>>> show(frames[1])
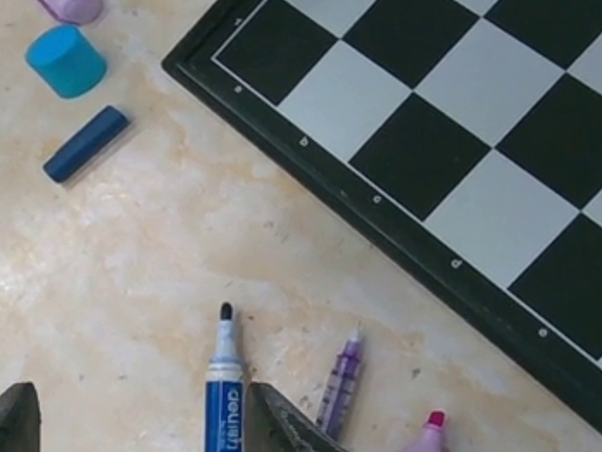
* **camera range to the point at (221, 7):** 31 cm
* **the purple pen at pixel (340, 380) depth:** 28 cm
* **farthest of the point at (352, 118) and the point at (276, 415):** the point at (352, 118)
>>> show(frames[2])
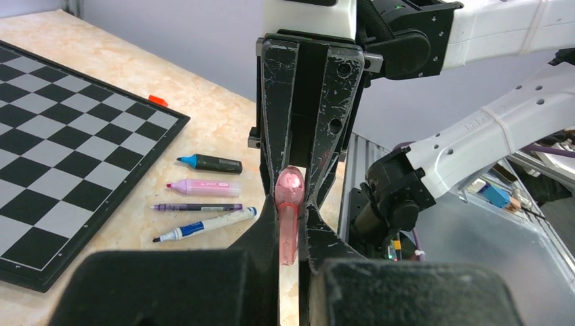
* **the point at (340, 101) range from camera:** 17 cm
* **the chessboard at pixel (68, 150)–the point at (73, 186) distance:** 6 cm
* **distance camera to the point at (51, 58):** 51 cm
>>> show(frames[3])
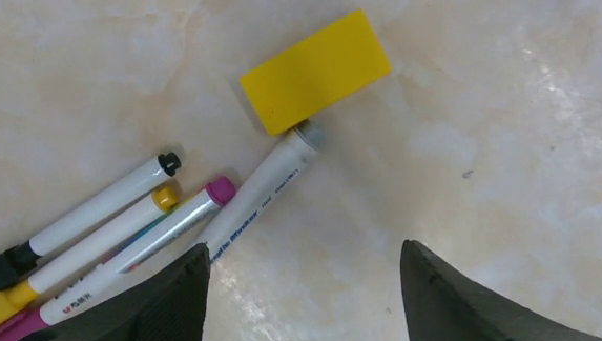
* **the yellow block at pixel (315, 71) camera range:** 16 cm
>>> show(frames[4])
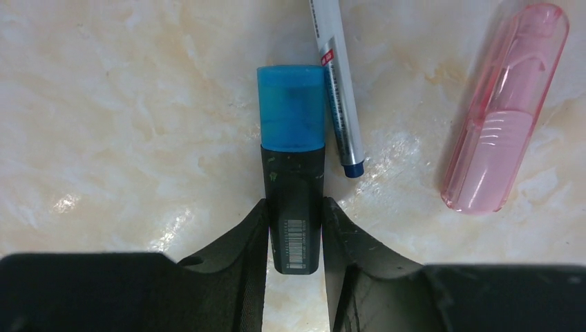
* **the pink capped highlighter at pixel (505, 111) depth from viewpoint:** 12 cm
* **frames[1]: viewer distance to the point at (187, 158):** 32 cm
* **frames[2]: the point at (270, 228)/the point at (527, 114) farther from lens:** the point at (527, 114)
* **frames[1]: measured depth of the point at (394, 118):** 29 cm
